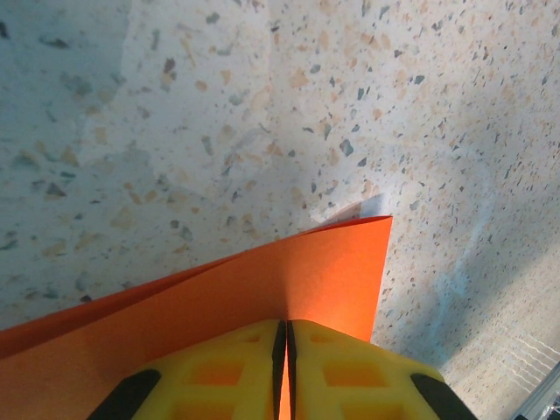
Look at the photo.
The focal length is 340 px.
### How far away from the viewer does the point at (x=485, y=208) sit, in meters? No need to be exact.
0.14 m.

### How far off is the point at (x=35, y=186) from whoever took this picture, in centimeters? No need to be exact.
5 cm.

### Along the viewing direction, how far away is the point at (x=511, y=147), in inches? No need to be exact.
5 in.

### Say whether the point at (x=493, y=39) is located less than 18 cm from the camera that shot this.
Yep.

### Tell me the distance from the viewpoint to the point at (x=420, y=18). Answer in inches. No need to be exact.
3 in.

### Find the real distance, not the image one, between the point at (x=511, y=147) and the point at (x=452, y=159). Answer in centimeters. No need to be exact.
4 cm.

